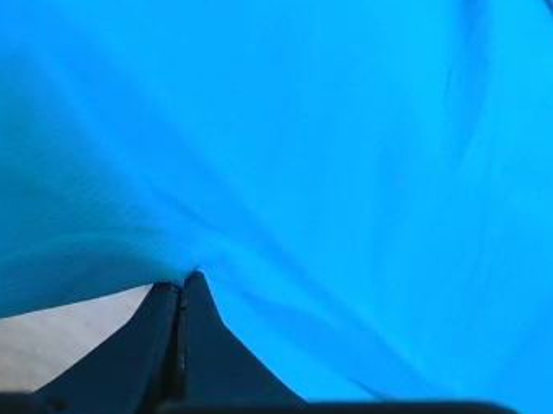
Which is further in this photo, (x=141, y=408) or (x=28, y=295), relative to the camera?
(x=28, y=295)

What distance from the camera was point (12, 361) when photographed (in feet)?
0.68

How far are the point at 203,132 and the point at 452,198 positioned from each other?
12.6 centimetres

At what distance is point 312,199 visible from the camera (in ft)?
0.76

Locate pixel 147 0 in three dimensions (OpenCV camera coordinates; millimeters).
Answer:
(-37, -58, 178)

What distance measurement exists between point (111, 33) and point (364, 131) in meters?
0.10

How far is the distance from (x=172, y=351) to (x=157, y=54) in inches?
4.24

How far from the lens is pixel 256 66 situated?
206 millimetres

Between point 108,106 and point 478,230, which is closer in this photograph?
point 108,106

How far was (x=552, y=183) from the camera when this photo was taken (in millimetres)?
309

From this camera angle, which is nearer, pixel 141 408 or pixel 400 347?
pixel 141 408

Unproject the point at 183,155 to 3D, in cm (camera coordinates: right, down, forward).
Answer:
(-2.9, -1.6, 19.4)

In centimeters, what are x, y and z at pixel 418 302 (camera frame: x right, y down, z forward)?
(6.2, 4.2, 28.9)

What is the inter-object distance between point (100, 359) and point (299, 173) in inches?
5.51

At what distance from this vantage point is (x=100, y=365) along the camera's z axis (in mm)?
89

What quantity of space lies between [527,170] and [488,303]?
2.64 inches

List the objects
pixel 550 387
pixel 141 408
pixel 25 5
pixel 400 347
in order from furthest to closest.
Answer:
pixel 550 387, pixel 400 347, pixel 25 5, pixel 141 408

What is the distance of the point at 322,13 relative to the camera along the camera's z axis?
0.21 meters

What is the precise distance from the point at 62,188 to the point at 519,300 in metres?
0.24

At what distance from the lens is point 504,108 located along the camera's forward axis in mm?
272

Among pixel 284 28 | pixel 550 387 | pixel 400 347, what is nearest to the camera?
pixel 284 28

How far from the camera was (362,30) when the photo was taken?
8.78 inches

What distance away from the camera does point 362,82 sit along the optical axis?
0.23m
